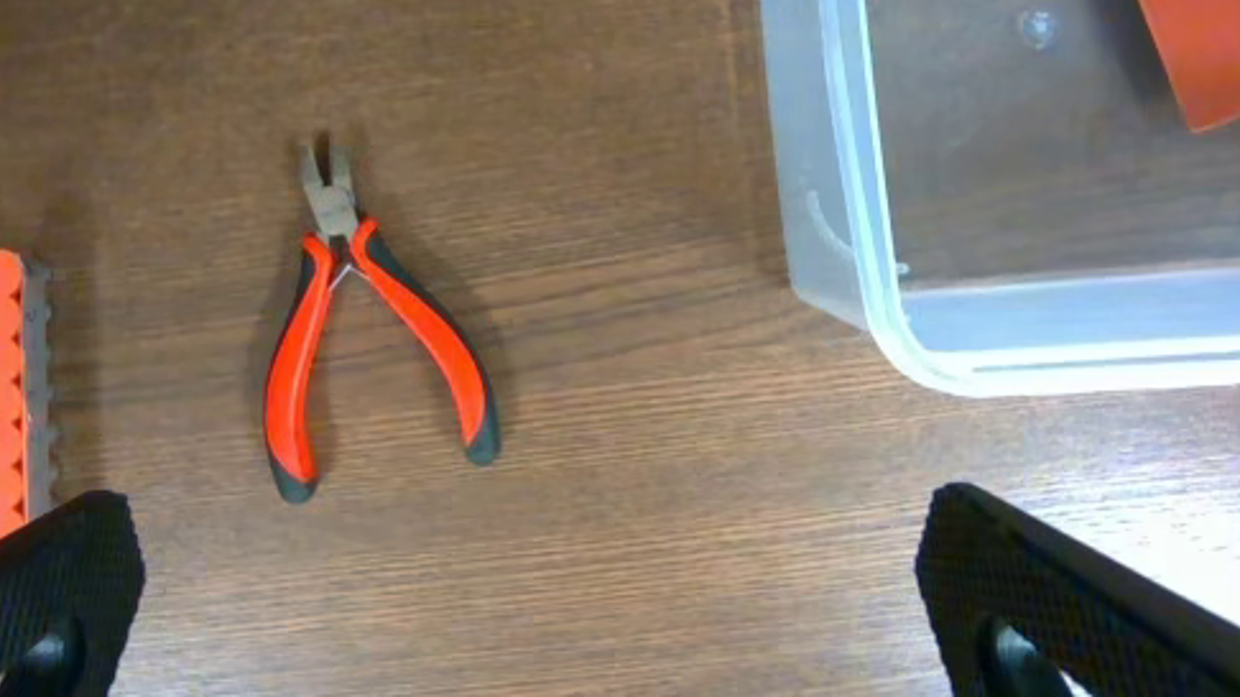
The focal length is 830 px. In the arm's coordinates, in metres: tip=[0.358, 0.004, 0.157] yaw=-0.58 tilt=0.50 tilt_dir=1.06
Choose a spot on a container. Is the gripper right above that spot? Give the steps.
Container: at (1062, 248)
Going straight down, the gripper lands at: (553, 368)
Error right in the picture ≈ 0.160 m
Error up in the picture ≈ 0.039 m
Picture right, in the arm's axes = (cos(yaw), sin(yaw)) = (cos(-0.58), sin(-0.58)) = (0.836, -0.548)
Picture up, in the arm's axes = (-sin(yaw), cos(yaw)) = (0.548, 0.836)
Move = error right × picture right + error up × picture up = 0.160 × (0.836, -0.548) + 0.039 × (0.548, 0.836) = (0.155, -0.055) m
Target = tip + move = (0.358, 0.004) + (0.155, -0.055) = (0.513, -0.051) m
Length of the move = √(0.155² + (-0.055)²) = 0.164 m
Lined up (within 0.02 m)? 0.164 ≥ 0.02, so no
